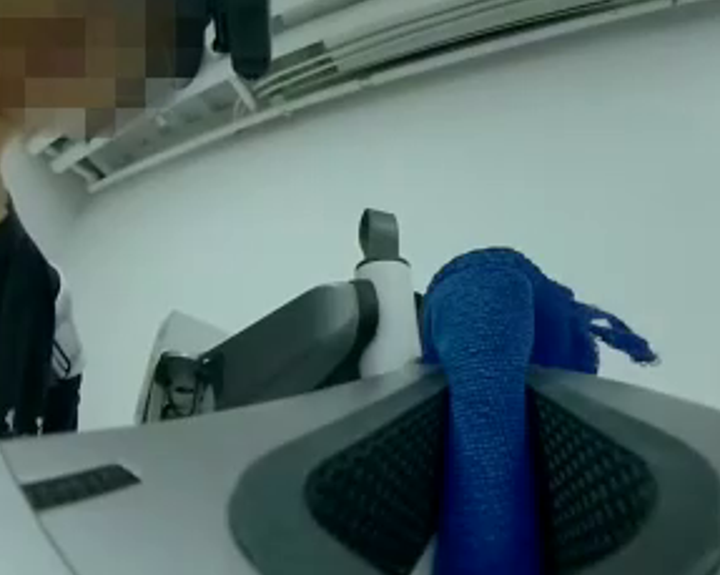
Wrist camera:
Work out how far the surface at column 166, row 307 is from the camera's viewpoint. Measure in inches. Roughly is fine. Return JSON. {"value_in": 59}
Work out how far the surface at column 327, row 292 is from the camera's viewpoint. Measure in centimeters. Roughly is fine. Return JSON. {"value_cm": 14}
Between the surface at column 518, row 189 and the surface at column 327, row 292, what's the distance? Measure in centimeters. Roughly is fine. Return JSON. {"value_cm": 98}
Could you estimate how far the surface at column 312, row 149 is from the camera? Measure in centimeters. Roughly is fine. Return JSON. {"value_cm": 152}
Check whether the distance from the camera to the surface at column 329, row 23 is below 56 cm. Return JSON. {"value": false}
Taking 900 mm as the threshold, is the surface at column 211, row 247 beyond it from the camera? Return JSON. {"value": true}
